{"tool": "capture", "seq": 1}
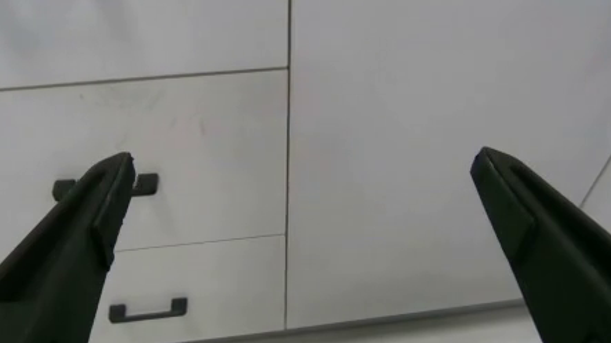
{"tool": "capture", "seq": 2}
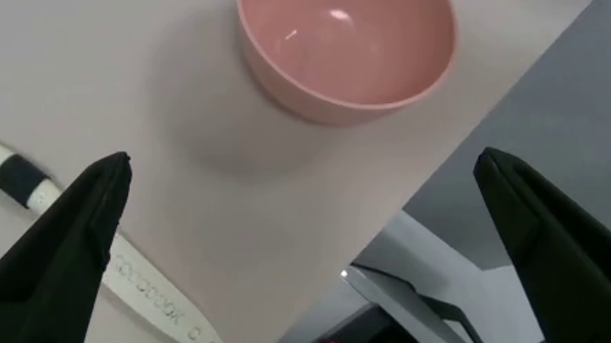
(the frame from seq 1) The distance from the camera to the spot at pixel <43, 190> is 446 millimetres.
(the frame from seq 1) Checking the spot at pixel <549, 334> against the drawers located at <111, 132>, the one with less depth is the spot at pixel <549, 334>.
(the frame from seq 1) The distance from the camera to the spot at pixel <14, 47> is 357 millimetres.
